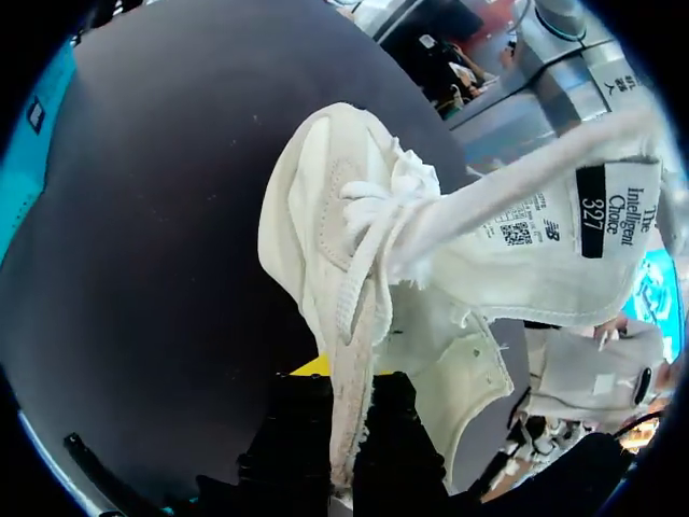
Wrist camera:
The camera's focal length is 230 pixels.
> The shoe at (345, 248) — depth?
8.4 cm
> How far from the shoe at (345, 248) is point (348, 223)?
0.9 cm
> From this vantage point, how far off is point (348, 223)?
8.5 cm
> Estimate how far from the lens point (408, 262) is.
7.3 cm
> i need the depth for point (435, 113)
34.6 cm
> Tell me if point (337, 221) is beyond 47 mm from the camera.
yes
